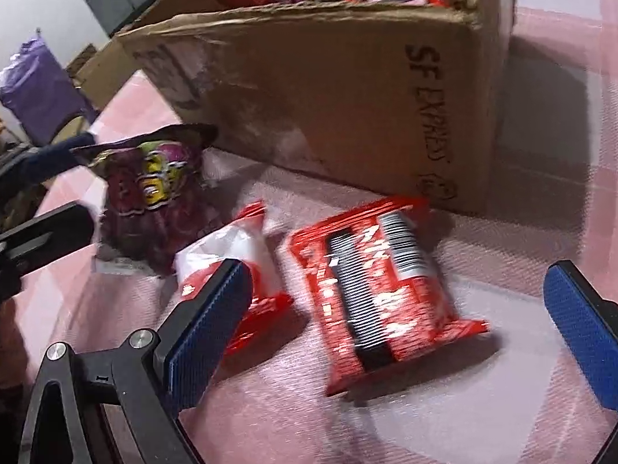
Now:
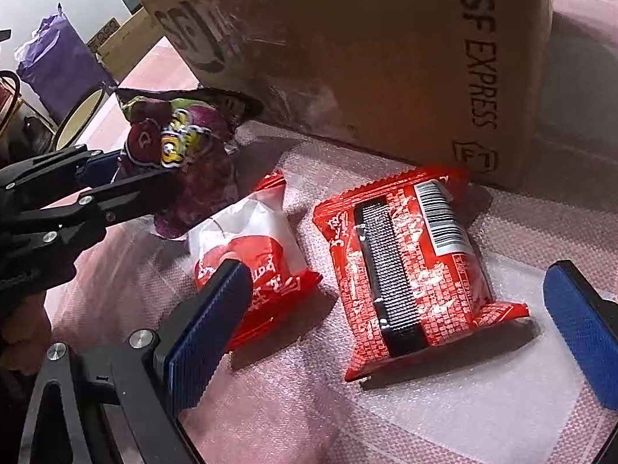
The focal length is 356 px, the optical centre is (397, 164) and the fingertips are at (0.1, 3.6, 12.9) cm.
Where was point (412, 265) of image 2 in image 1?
[378, 289]
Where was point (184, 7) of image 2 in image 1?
[160, 50]
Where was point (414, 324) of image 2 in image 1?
[382, 342]
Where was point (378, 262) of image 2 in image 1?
[348, 288]
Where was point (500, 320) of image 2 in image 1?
[461, 336]
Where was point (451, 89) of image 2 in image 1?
[407, 129]
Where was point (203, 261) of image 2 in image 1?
[188, 282]
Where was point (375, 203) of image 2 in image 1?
[343, 234]
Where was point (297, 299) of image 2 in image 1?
[272, 319]
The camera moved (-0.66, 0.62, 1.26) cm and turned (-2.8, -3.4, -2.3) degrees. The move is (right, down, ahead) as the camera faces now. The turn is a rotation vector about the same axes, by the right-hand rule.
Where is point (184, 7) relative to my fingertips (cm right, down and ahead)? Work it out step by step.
In image 1: (160, 50)
Lens distortion: too large to triangulate
Depth ≈ 14.5 cm
Right of the camera ≈ -10.9 cm
Down from the camera ≈ -8.0 cm
Offset = (right, down, depth) − fingertips = (-10.9, -8.0, 14.5) − (0.1, 3.6, 12.9) = (-11.0, -11.6, 1.6) cm
Between the fingers? no
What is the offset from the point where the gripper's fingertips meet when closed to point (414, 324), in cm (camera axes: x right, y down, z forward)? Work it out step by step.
In image 1: (382, 342)
Lens distortion: too large to triangulate
Depth ≈ 10.9 cm
Right of the camera ≈ 0.6 cm
Down from the camera ≈ 5.3 cm
Offset = (right, down, depth) − fingertips = (0.6, 5.3, 10.9) − (0.1, 3.6, 12.9) = (0.5, 1.7, -2.0) cm
Between the fingers? maybe
